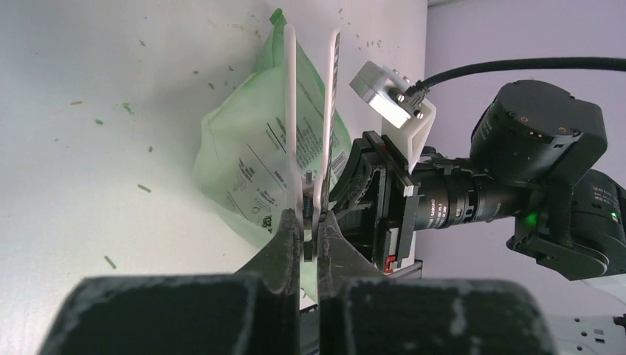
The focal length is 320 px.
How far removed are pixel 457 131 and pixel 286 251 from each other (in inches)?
32.88

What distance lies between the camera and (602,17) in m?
0.68

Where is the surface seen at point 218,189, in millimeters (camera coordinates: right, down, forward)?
(-86, 10, 283)

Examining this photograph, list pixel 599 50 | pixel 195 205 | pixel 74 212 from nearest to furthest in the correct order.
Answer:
pixel 74 212 → pixel 195 205 → pixel 599 50

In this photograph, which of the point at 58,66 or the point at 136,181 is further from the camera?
the point at 136,181

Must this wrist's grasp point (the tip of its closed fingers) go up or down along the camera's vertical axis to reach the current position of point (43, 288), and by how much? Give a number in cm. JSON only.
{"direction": "down", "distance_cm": 4.7}

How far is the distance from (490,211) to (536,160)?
0.06 m

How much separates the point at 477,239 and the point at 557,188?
0.62 meters

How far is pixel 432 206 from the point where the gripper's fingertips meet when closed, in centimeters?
13.2

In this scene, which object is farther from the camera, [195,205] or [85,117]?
[195,205]

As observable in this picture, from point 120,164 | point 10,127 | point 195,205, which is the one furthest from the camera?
point 195,205

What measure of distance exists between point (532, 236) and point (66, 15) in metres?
0.35

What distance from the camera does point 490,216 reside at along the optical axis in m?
0.26

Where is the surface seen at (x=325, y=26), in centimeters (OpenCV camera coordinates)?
(1.5, -20.8, 43.1)

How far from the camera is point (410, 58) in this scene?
741 mm

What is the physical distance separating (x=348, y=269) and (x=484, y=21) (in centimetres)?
95.1

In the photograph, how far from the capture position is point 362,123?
1.762ft

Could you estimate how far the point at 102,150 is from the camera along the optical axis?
21.0 centimetres

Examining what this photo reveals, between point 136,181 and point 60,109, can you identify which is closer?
point 60,109

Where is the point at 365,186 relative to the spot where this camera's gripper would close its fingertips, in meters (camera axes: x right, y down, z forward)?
(0.038, -0.012, 0.079)

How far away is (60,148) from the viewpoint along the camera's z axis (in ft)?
0.63

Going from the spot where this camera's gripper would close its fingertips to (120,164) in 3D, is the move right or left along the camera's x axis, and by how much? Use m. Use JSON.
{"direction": "left", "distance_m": 0.134}

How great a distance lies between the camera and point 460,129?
819mm

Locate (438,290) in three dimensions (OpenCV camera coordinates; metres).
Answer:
(0.013, 0.012, 0.033)

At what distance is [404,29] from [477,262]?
0.58 metres

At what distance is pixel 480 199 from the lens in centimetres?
24.9

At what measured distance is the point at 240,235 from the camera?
1.030 ft
